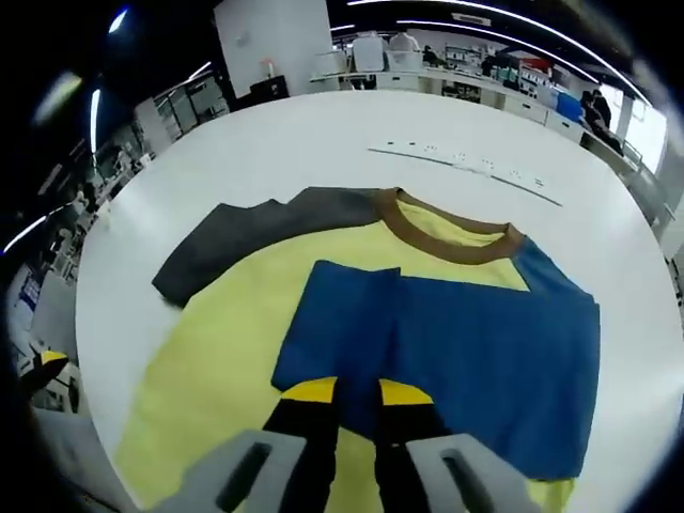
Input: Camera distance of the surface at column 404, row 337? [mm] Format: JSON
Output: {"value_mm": 130}
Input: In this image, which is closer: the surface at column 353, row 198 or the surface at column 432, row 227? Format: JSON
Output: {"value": "surface at column 432, row 227"}
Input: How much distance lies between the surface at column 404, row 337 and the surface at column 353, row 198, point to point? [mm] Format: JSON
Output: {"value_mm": 142}
